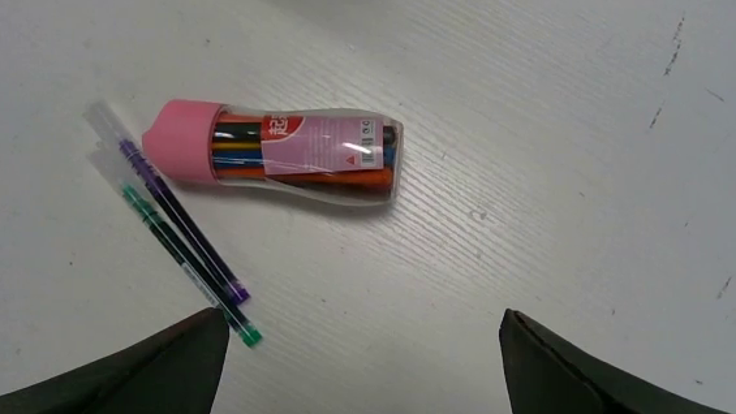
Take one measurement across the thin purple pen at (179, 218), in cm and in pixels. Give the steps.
Physical size ≈ 14.5 cm
Endpoints: (90, 104), (242, 299)
Size in the image = sqrt((242 - 90)^2 + (299 - 104)^2) = 247 px
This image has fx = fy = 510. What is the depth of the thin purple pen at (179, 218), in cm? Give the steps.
Depth = focal length * physical size / size in the image = 510 * 14.5 / 247 = 29.9 cm
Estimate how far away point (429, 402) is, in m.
0.28
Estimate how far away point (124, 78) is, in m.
0.29
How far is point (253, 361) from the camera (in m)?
0.28
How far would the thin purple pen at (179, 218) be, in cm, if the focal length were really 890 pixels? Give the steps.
Depth = focal length * physical size / size in the image = 890 * 14.5 / 247 = 52.2 cm
